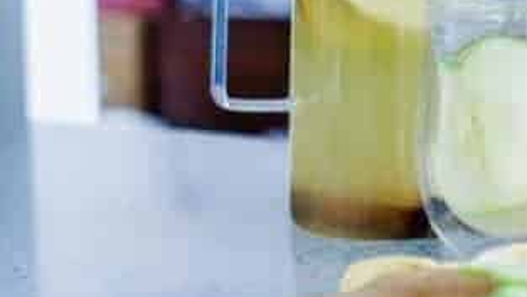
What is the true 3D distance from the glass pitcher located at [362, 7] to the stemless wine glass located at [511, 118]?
about 105 millimetres

